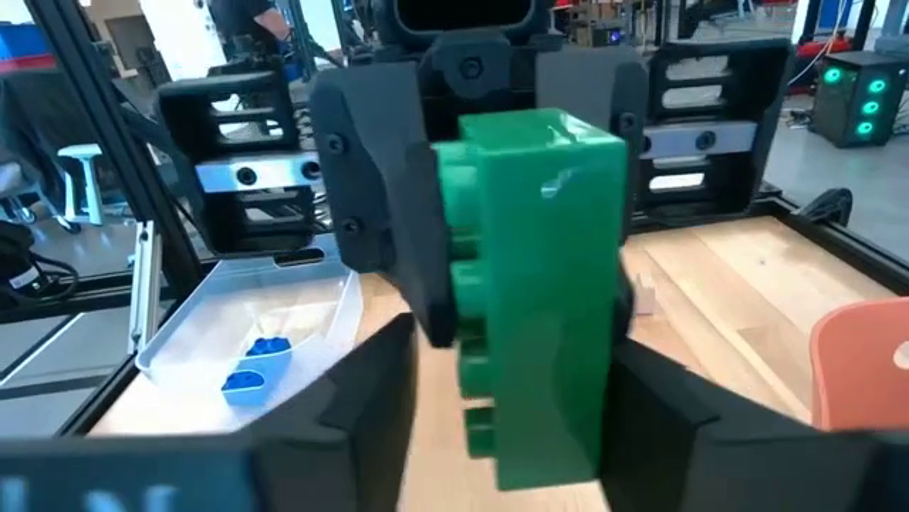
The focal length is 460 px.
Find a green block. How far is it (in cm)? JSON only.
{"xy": [531, 171], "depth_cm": 6.4}
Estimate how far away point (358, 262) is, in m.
0.145
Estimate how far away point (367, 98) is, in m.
0.124
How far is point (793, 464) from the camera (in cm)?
4.3
